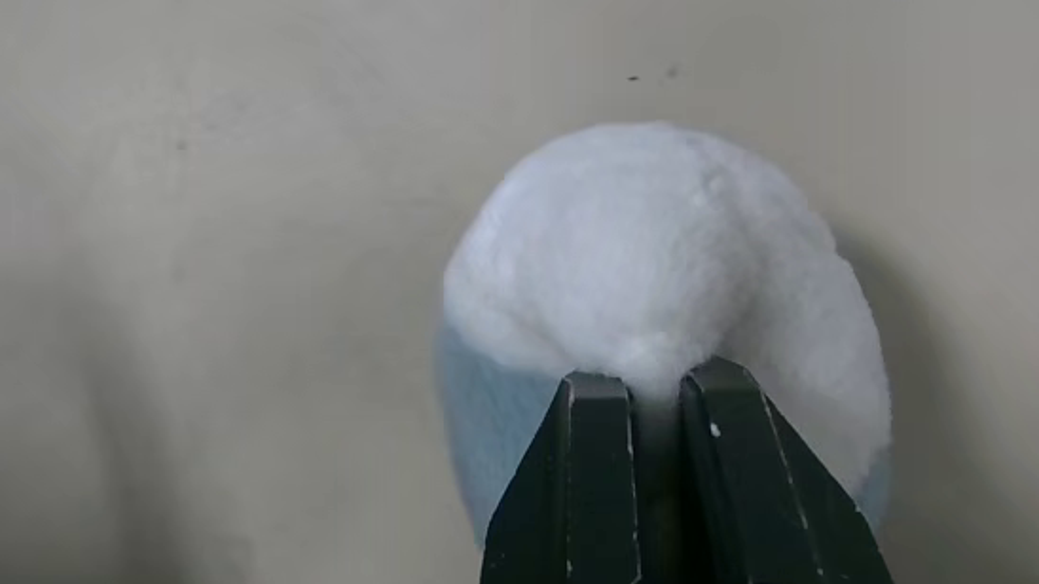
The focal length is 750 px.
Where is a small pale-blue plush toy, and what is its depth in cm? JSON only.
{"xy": [637, 253], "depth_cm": 9.3}
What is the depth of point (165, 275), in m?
0.196
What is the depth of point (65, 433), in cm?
18.2
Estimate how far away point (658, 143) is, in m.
0.109
